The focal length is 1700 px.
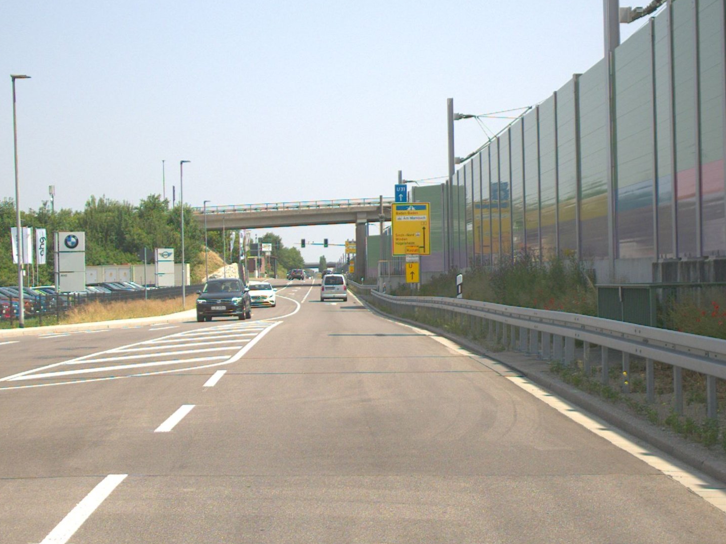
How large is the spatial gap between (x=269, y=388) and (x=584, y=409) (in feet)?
15.5

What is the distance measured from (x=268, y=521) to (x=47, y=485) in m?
2.33

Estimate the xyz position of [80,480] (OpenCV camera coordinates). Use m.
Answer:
(-1.92, 1.41, 11.58)

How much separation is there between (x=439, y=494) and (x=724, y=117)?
59.6 ft

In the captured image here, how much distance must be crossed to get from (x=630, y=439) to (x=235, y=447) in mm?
3366

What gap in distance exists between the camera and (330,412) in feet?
55.8

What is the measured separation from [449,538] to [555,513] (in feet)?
3.26

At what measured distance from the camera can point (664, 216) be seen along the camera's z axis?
3341 cm

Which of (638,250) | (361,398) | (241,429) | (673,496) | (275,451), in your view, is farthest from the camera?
(638,250)

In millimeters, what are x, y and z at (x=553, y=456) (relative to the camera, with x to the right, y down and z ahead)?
(1443, 1392, 12917)

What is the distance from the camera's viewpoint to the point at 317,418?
53.7 ft

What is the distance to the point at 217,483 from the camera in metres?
11.3

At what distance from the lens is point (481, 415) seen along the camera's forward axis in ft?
54.7

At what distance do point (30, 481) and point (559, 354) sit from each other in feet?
46.6

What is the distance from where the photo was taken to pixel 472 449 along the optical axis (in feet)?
44.1

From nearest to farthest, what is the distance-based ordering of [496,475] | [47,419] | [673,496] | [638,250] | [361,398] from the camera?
[673,496], [496,475], [47,419], [361,398], [638,250]

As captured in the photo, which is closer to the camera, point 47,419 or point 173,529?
point 173,529

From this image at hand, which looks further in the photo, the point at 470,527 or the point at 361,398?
the point at 361,398

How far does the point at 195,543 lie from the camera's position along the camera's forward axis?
8855 millimetres

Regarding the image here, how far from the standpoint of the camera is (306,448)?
44.3 feet

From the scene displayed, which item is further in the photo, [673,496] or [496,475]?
[496,475]

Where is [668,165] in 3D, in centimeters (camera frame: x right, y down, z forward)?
(580, -201, 3238)

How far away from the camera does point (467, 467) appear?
40.2ft
